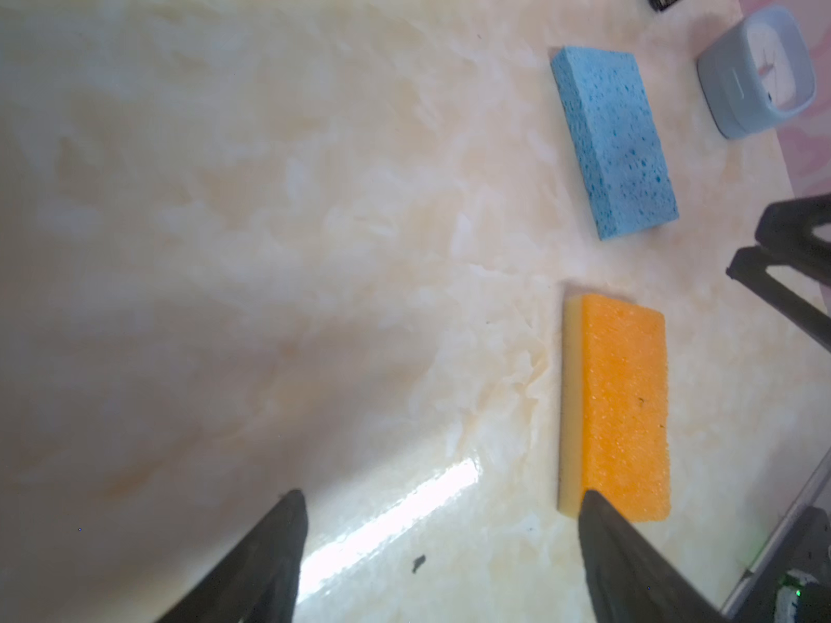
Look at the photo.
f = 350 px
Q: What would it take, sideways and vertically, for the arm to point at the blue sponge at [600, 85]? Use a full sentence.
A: Relative to where the gripper currently aims, the blue sponge at [600, 85] lies 111 millimetres to the right and 110 millimetres up.
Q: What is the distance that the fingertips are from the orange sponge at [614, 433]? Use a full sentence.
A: The orange sponge at [614, 433] sits 138 millimetres from the gripper's fingertips.
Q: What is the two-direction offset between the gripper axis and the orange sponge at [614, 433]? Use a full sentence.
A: The gripper should go 98 millimetres to the right and 55 millimetres down.
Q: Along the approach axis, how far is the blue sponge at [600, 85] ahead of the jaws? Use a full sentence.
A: The blue sponge at [600, 85] lies ahead of the gripper tips, along the gripper axis, by 210 millimetres.
